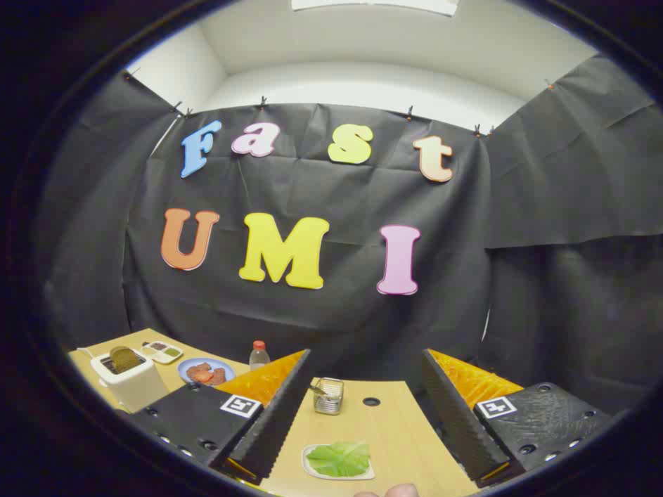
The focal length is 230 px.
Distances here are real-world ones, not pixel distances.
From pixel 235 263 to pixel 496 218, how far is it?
3.761 ft

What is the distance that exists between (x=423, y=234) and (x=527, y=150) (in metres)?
0.658

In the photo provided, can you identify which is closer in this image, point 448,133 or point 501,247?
point 501,247

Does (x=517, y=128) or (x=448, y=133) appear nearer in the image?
(x=517, y=128)

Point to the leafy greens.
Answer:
(339, 459)

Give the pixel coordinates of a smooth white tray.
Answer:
[309, 463]

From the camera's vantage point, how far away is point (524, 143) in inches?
23.32

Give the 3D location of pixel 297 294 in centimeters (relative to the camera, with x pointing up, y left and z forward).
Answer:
(-20.4, 14.0, 87.4)

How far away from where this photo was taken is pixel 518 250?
2.105ft

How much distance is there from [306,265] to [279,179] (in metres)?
0.438

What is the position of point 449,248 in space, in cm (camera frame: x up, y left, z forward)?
(0.1, -47.9, 83.7)

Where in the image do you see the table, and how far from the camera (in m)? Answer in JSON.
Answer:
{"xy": [401, 416], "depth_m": 0.447}

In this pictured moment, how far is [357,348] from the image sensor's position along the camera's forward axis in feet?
2.726

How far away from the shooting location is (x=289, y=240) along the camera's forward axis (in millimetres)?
899

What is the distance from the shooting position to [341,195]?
2.988ft

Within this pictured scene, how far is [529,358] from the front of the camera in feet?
1.448

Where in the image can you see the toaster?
(126,377)

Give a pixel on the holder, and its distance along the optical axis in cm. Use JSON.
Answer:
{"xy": [330, 401], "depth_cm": 48.0}

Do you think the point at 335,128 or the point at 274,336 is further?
the point at 335,128

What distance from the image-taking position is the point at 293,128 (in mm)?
960

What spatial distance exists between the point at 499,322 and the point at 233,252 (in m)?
1.140

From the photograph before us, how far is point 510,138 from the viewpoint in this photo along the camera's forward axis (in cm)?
68.0

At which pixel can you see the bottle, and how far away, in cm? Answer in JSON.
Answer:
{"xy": [258, 355], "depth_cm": 52.8}
